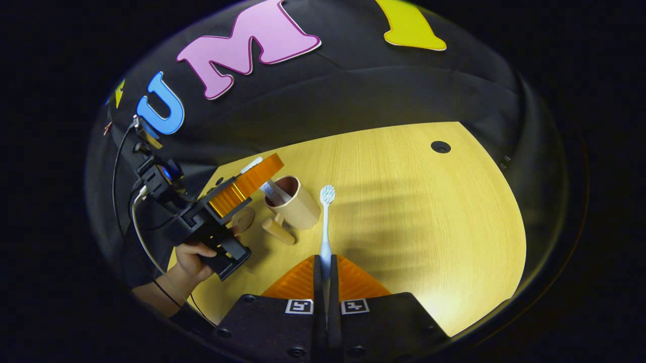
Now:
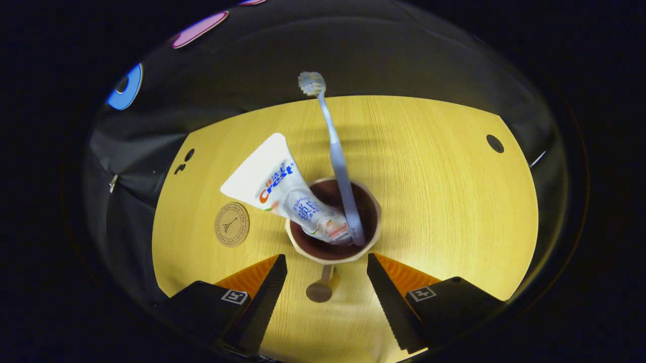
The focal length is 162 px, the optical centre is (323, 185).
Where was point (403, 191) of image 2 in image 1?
[344, 192]
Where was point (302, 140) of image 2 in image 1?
[291, 169]
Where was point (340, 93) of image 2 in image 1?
[319, 135]
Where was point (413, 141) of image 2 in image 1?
[358, 161]
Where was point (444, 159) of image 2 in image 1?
[381, 168]
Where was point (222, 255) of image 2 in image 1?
hidden
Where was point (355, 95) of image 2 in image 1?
[329, 136]
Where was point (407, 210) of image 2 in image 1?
[345, 203]
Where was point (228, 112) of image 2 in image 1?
[248, 152]
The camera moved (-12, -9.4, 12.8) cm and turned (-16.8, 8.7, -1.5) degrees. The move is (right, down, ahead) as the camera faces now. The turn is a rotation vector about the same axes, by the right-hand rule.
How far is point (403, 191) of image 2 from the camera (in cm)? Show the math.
Match in image 1: (344, 192)
Lens distortion: too large to triangulate
Depth by eye ≈ 21.1 cm
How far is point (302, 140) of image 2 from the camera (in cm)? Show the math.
Match in image 1: (291, 169)
Lens distortion: too large to triangulate
Depth by eye ≈ 29.2 cm
